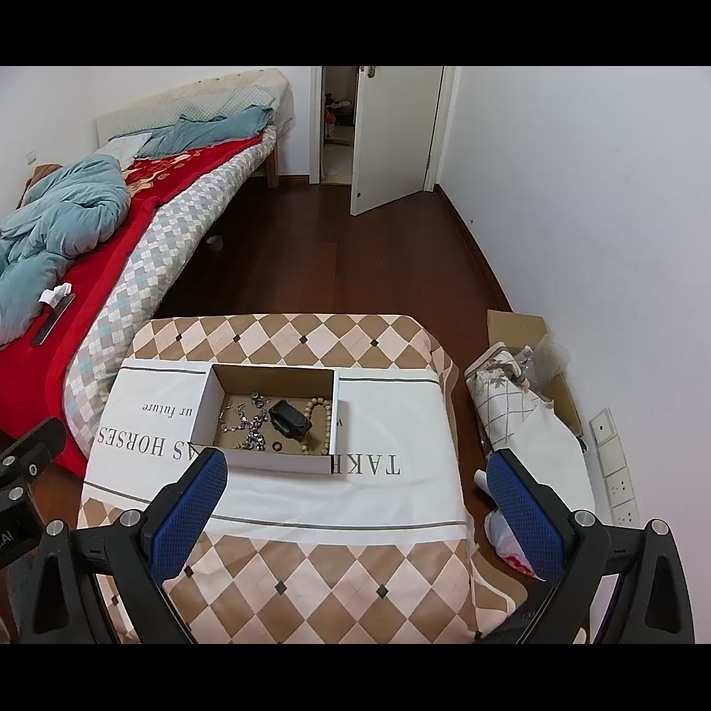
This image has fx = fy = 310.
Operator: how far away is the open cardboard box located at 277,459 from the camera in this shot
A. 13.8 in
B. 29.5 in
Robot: A.
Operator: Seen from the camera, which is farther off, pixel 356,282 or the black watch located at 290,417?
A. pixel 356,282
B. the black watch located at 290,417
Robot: A.
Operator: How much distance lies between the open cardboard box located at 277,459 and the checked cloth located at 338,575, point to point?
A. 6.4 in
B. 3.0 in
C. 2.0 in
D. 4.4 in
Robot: A.
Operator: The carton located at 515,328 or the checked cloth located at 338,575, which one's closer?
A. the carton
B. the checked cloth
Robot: B.
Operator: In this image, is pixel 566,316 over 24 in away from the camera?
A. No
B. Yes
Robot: B.
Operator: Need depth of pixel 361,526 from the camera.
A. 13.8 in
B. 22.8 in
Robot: A.
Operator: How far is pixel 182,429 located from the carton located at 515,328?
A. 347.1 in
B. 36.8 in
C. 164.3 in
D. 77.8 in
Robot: B.
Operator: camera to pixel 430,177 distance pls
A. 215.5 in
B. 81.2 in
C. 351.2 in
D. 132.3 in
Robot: B.
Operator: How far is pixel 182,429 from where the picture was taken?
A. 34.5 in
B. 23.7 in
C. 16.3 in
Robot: C.
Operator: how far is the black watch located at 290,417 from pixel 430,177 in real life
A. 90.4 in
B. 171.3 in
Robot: A.
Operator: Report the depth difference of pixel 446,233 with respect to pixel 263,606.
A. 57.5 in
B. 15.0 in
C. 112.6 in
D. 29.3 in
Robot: A.
